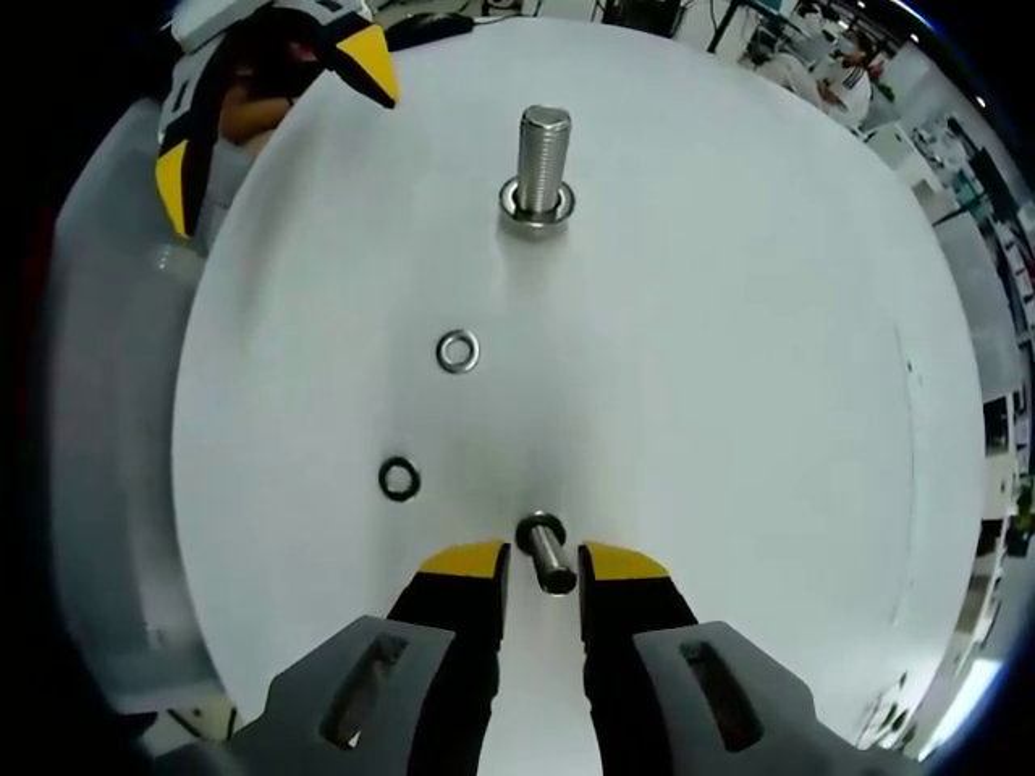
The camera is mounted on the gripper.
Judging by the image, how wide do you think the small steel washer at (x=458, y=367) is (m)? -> 0.019
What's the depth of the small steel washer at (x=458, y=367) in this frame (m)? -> 0.144
